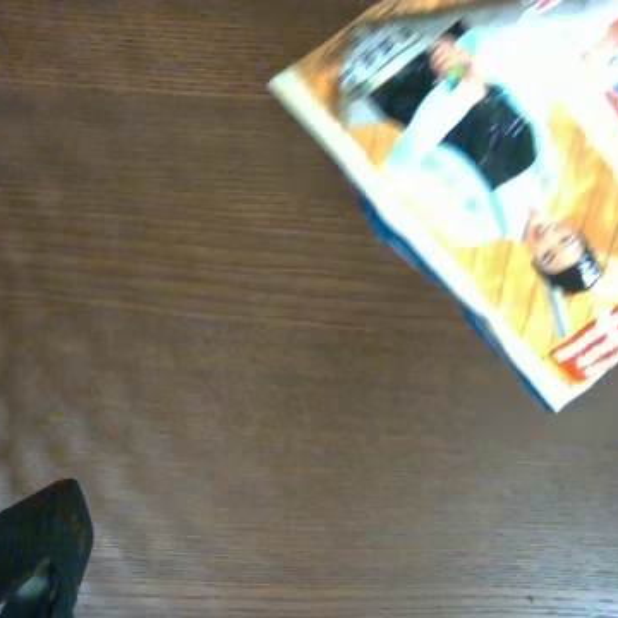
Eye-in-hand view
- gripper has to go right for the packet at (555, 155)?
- yes
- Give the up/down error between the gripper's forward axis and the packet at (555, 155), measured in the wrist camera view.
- Jog 43 mm up.
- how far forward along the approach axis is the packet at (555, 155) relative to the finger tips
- Around 87 mm to go.
